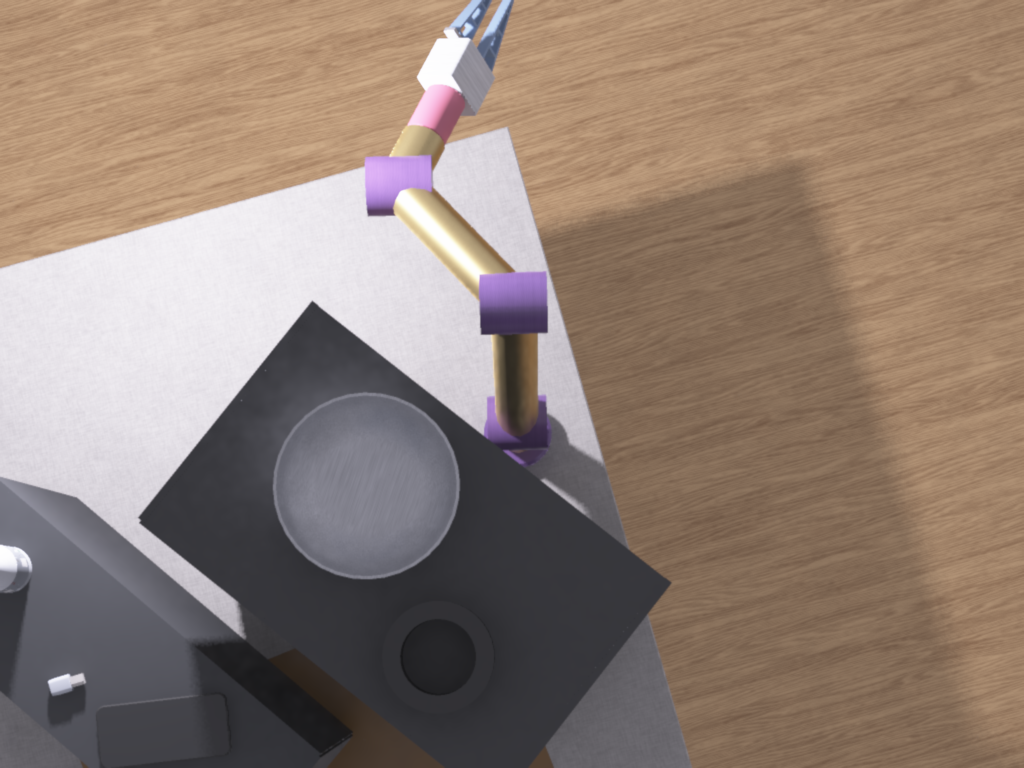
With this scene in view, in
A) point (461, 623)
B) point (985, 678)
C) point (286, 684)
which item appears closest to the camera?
point (461, 623)

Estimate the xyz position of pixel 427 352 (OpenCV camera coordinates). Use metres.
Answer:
(-0.114, -0.042, 3.095)

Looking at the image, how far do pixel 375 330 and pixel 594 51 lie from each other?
1.021 m

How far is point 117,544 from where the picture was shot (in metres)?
2.925

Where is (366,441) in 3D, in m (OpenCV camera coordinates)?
(-0.150, 0.059, 2.367)

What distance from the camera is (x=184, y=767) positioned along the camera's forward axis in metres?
2.557

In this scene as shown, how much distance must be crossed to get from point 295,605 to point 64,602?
35.7 centimetres

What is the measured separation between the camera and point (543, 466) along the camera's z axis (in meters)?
3.078

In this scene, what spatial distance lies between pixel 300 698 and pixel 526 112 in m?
1.351

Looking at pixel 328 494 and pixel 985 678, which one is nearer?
pixel 328 494

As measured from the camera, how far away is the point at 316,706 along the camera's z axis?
2.981m

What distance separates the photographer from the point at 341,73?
154.66 inches

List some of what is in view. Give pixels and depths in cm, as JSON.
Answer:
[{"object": "bowl", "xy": [366, 485], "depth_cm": 236.3}]

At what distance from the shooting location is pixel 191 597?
9.934 feet

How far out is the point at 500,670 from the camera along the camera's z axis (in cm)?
234.7

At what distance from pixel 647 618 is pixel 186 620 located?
650mm

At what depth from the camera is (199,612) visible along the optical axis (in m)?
2.934

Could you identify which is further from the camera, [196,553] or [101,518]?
[101,518]
